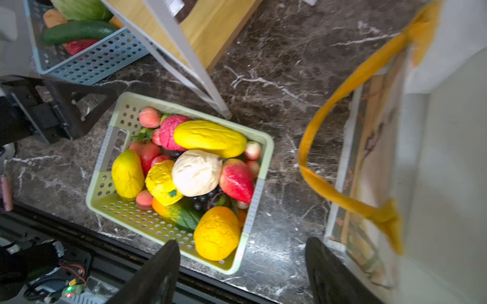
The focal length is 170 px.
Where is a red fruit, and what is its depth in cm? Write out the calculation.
Pixel: (236, 177)
Endpoints: (232, 197), (243, 162)
Span in pixels = sqrt((243 - 232)^2 + (197 - 162)^2) = 37 px
Physical span ≈ 5.7 cm
Distance from the camera = focal length * physical span / span in pixels = 170 * 5.7 / 37 = 26.2 cm
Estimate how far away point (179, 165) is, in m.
0.256
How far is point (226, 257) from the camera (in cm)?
27.5
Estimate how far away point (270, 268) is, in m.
0.323
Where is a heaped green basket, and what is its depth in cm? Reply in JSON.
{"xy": [144, 222], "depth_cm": 30.9}
